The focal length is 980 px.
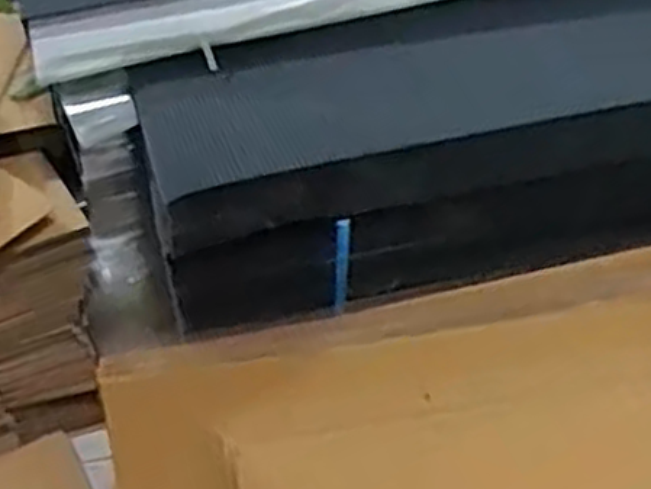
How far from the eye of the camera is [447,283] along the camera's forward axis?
63.6 cm

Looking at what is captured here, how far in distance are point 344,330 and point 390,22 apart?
23.7cm

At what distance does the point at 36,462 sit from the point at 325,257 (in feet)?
1.116

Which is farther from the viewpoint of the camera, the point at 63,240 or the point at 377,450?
the point at 63,240

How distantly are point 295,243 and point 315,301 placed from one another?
4.3 centimetres

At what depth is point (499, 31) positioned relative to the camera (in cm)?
71.3

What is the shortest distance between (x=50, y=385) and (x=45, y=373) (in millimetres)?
14

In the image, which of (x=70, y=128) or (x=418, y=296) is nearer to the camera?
(x=418, y=296)

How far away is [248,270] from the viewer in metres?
0.594

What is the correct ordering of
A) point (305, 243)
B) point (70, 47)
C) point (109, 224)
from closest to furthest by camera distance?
1. point (305, 243)
2. point (70, 47)
3. point (109, 224)

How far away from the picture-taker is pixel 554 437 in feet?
2.086

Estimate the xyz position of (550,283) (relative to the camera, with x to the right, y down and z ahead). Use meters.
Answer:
(0.140, 0.023, 0.644)

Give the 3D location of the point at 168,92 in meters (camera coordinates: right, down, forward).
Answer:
(-0.110, -0.106, 0.668)

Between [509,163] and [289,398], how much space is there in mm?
192

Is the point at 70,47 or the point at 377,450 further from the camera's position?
the point at 70,47

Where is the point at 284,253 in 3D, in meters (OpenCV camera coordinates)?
(-0.026, 0.005, 0.594)

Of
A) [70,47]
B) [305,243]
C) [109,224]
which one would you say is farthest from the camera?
[109,224]

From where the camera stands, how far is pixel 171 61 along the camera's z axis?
2.221 feet

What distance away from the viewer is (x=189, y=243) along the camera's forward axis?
22.48 inches

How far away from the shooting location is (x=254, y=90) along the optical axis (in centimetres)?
66.4

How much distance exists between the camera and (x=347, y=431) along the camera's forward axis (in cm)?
61.2

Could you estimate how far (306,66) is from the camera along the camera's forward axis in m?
0.675

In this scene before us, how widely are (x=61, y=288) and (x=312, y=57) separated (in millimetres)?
264
